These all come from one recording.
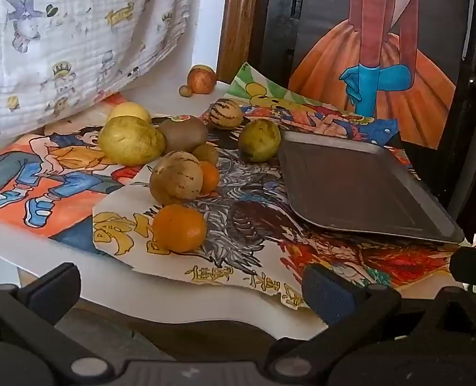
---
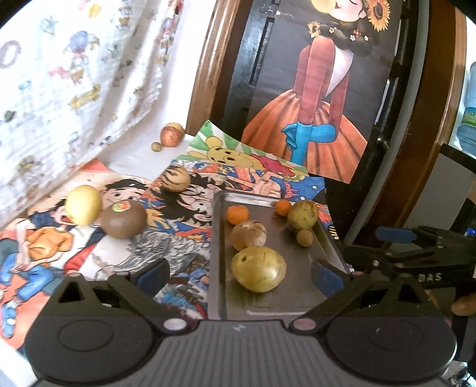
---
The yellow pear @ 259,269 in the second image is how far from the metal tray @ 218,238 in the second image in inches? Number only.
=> 4
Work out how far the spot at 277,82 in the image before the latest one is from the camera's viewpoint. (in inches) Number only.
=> 42
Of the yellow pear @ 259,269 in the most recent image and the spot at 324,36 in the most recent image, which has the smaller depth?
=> yellow pear @ 259,269 in the most recent image
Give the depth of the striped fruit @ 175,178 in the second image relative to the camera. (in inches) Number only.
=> 15
